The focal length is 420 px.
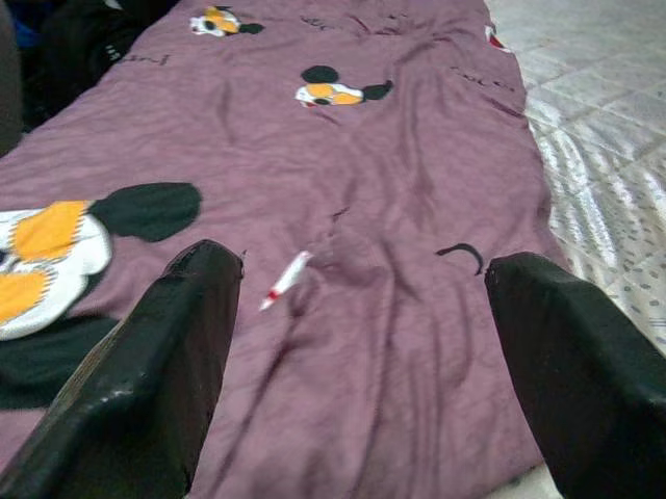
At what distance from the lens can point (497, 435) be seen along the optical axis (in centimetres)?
24.4

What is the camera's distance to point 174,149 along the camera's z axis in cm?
48.8

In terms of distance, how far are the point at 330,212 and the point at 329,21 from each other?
521 mm

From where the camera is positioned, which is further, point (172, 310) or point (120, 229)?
point (120, 229)

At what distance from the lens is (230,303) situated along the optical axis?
0.096 meters

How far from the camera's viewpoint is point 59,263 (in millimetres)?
350

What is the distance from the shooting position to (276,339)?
0.239 meters

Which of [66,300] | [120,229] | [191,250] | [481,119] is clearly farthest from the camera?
[481,119]

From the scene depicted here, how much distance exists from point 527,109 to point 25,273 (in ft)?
2.011

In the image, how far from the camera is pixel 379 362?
23.9cm

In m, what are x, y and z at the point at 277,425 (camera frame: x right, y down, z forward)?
(-0.027, 0.088, 0.209)

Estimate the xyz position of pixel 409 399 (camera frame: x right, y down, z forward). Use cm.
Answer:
(4.3, 8.6, 23.8)

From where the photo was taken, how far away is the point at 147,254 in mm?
357

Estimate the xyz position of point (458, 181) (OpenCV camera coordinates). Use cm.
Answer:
(12.8, -6.5, 43.1)

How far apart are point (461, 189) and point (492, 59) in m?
0.359

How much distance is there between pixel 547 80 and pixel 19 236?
71.5 cm

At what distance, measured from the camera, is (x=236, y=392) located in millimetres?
215

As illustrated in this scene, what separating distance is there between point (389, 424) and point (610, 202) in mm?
375

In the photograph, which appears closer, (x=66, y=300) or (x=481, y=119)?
(x=66, y=300)

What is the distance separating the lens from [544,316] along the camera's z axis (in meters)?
0.075

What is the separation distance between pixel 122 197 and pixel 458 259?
1.051 feet

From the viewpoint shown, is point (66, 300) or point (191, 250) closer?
point (191, 250)

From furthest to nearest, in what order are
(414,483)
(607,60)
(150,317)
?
1. (607,60)
2. (414,483)
3. (150,317)
